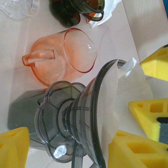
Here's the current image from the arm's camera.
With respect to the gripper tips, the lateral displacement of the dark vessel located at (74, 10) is 0.02 metres to the right.
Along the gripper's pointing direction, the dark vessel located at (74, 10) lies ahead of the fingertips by 0.28 metres.
